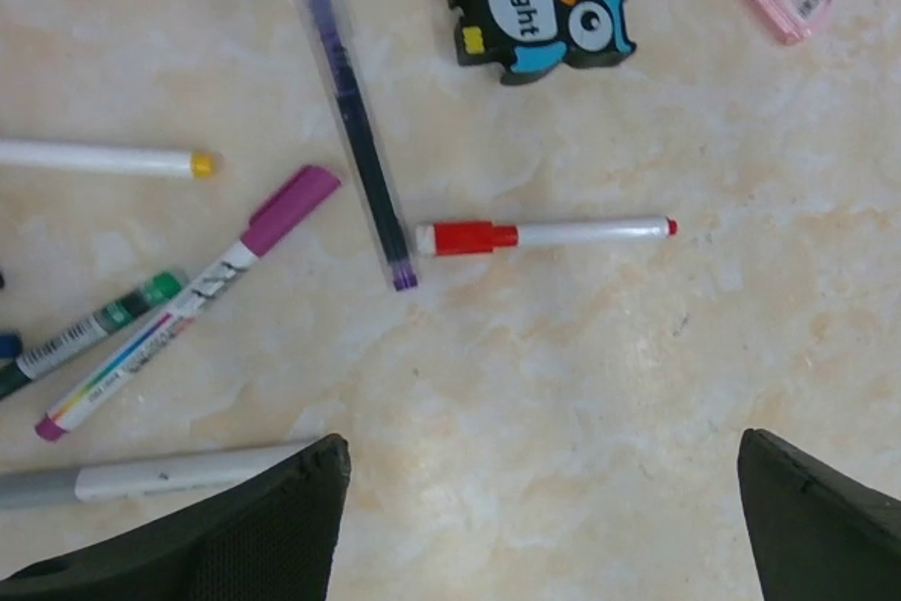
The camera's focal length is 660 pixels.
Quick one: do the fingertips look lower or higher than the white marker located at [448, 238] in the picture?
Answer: Lower.
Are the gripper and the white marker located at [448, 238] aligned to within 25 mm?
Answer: No.
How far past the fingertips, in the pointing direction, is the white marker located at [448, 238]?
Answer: 121 mm.
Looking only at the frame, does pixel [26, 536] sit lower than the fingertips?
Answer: Yes.
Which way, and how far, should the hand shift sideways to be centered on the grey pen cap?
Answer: Left 189 mm.
